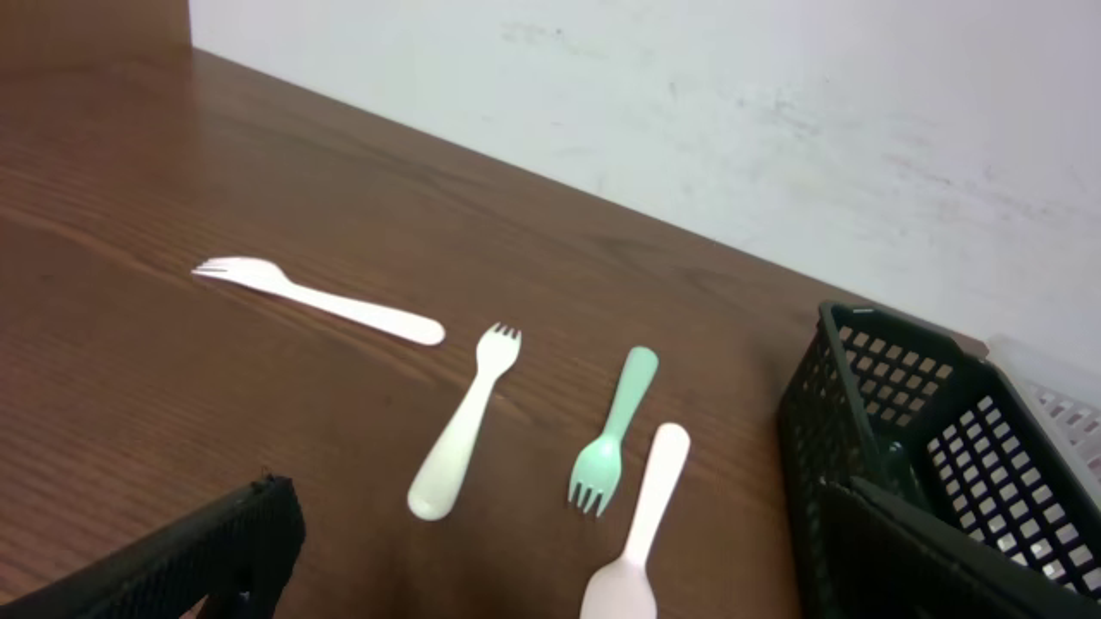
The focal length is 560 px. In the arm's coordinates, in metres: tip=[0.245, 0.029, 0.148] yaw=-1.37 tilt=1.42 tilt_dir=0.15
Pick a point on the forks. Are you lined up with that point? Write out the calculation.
Forks: at (460, 427)
Going straight down, the gripper lands: below the picture
Offset right in the picture ≈ -0.006 m
Offset up in the picture ≈ 0.155 m
Picture right, in the arm's axes = (cos(yaw), sin(yaw)) = (cos(-1.37), sin(-1.37)) = (0.199, -0.980)
Picture up, in the arm's axes = (-sin(yaw), cos(yaw)) = (0.980, 0.199)
Move = offset right × picture right + offset up × picture up = -0.006 × (0.199, -0.980) + 0.155 × (0.980, 0.199) = (0.151, 0.037) m
Goal = tip + move = (0.245, 0.029) + (0.151, 0.037) = (0.396, 0.066) m
Distance to move = √(0.151² + 0.037²) = 0.155 m
Lined up (within 0.02 m)? 0.155 ≥ 0.02, so no
